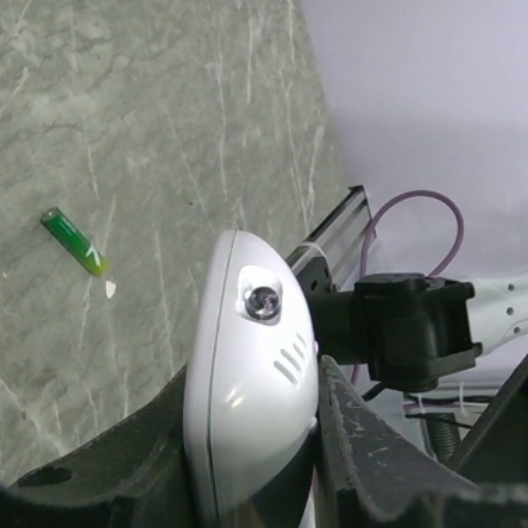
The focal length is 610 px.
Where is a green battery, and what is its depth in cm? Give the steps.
Position in the image: (67, 235)
Edge pixels: (46, 211), (103, 271)
Apparent span = sqrt((103 - 46)^2 + (271 - 211)^2) = 83 px
True span: about 4.4 cm
Depth = focal length * true span / apparent span = 610 * 4.4 / 83 = 32.3 cm
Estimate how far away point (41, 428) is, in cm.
28.9
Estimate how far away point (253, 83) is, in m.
0.53
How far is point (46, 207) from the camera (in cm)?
30.5
